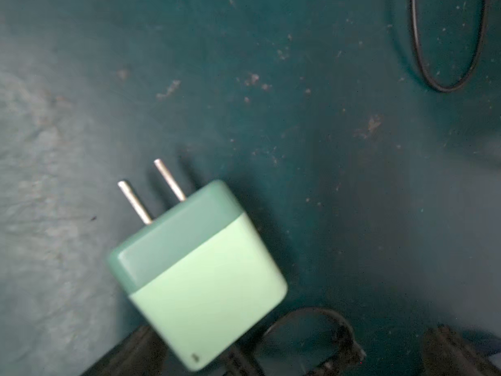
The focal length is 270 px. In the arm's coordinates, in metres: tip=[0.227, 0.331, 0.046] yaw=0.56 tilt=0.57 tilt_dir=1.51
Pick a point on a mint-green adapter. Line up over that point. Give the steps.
Mint-green adapter: pixel (196, 271)
Where the gripper would land: (273, 306)
Offset right in the picture ≈ -0.033 m
Offset up in the picture ≈ 0.026 m
Picture right, in the arm's axes = (cos(yaw), sin(yaw)) = (cos(0.56), sin(0.56)) = (0.847, 0.531)
Picture up, in the arm's axes = (-sin(yaw), cos(yaw)) = (-0.531, 0.847)
Move = offset right × picture right + offset up × picture up = -0.033 × (0.847, 0.531) + 0.026 × (-0.531, 0.847) = (-0.042, 0.004) m
Goal = tip + move = (0.227, 0.331) + (-0.042, 0.004) = (0.185, 0.335) m
Length of the move = √((-0.042)² + 0.004²) = 0.042 m
Lined up already (within 0.02 m)? 0.042 ≥ 0.02, so no
